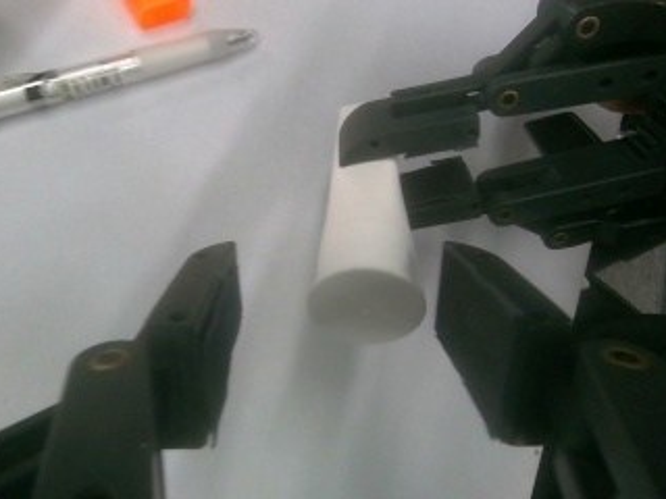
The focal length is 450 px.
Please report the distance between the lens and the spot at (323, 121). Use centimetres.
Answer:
20.1
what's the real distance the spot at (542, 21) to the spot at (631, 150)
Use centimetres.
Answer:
5.7
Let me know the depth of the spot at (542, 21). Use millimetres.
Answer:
115
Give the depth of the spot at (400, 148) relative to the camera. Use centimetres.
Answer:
12.0
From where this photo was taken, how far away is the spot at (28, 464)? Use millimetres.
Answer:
58
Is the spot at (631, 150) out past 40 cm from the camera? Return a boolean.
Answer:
False
